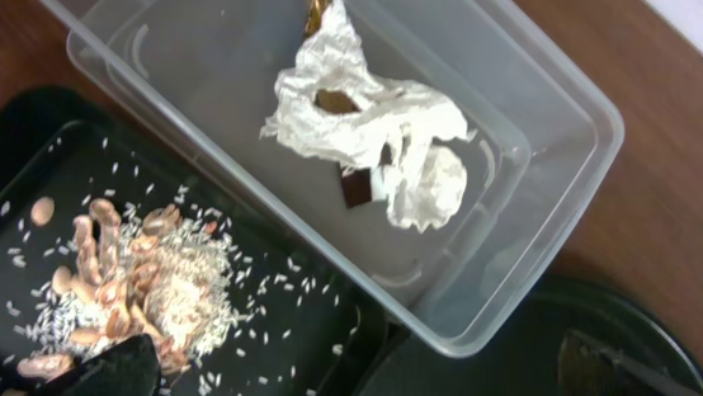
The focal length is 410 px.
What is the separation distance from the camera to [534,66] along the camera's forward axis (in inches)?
10.60

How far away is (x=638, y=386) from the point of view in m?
0.07

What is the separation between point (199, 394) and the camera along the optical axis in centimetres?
27.6

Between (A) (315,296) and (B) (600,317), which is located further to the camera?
(B) (600,317)

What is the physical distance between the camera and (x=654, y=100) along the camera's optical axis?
39.9 cm

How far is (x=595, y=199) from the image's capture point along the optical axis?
0.37m

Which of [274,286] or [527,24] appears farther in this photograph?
[274,286]

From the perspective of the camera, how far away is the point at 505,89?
311mm

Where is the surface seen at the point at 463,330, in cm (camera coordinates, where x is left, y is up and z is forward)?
(-6.1, -7.2, 21.9)

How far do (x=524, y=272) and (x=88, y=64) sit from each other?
1.031 feet

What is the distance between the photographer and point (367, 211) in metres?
0.32

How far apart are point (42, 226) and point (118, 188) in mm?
52

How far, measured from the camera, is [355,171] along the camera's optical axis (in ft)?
0.96

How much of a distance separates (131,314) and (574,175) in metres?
0.30

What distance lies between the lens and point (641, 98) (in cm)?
39.6

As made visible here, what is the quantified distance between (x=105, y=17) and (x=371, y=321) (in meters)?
0.29

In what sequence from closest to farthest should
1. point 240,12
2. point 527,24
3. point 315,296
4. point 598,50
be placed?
1. point 527,24
2. point 315,296
3. point 240,12
4. point 598,50

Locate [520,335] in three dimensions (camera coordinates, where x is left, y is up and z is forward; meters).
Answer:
(-0.138, -0.112, 0.327)

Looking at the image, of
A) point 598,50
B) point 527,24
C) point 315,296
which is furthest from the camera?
point 598,50

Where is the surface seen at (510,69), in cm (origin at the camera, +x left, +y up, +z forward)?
(-11.2, 9.0, 28.8)

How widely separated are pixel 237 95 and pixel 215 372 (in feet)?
0.65

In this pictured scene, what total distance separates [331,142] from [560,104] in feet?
0.52

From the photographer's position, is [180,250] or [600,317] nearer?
[180,250]
